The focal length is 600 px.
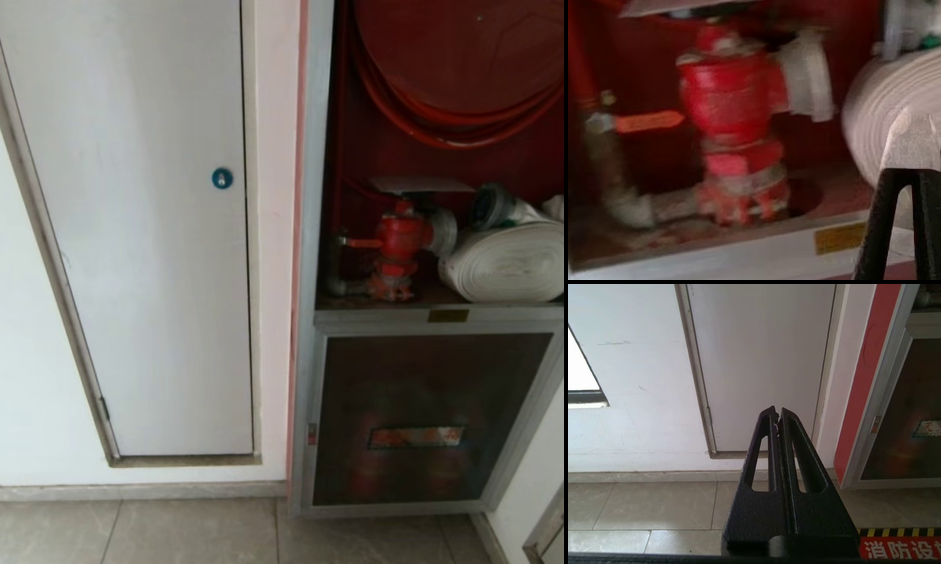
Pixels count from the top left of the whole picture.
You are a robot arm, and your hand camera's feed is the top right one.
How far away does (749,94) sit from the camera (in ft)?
2.217

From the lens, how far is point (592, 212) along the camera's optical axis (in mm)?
781

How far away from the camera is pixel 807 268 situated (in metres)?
0.724

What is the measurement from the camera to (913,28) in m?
0.660

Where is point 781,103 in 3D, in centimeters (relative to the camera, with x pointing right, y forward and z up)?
(3.2, 69.3, 4.1)

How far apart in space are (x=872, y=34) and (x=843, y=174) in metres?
0.189

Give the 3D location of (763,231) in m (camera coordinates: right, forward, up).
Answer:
(0.012, 0.720, -0.107)

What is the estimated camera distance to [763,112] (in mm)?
691

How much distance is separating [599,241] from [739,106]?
0.238 meters

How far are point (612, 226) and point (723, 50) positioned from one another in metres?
0.263

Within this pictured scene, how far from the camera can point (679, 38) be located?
0.766 meters

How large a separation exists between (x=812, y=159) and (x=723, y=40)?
24.5cm

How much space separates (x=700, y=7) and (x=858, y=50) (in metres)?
0.224

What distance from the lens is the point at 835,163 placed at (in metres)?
0.837

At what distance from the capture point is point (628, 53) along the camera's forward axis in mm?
770

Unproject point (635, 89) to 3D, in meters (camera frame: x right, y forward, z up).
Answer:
(-0.138, 0.778, 0.059)

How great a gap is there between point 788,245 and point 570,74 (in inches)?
11.94

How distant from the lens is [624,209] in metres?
0.768
